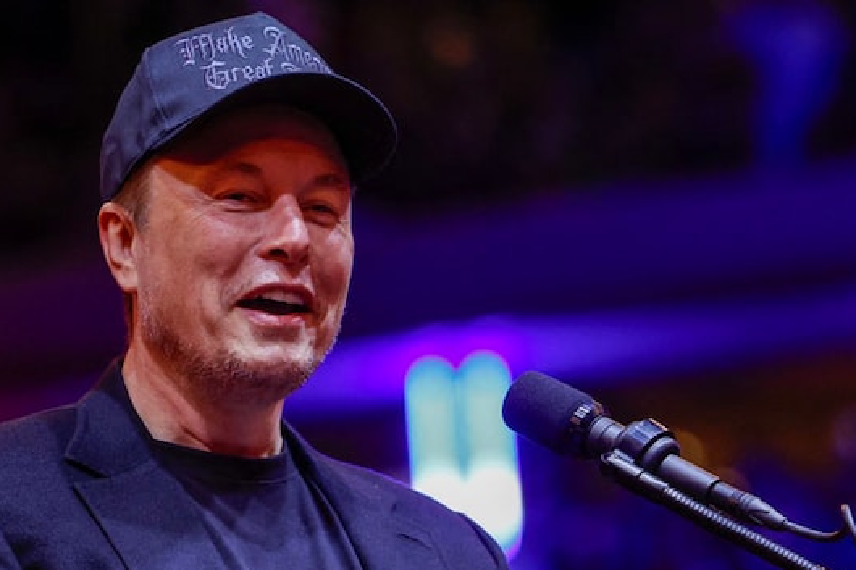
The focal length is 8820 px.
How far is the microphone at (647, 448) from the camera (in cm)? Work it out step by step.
Edges: (503, 398), (786, 523)
Actual size parallel to the image plane ≈ 20.6 cm
Size in the image = √((786 − 503)² + (523 − 398)²) = 309 px
Distance from the camera = focal length × actual size ÷ size in the image = 8820 × 20.6 ÷ 309 = 588.0 cm
